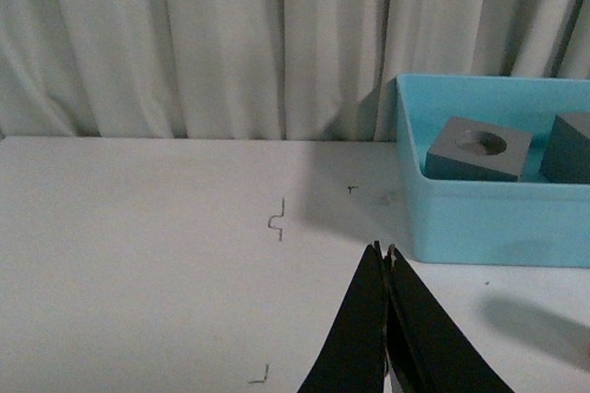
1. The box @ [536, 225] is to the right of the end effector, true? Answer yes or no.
Yes
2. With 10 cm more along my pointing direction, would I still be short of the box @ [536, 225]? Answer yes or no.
Yes
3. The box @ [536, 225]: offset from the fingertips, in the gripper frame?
Right by 18.0 cm, then down by 20.5 cm, then forward by 25.8 cm
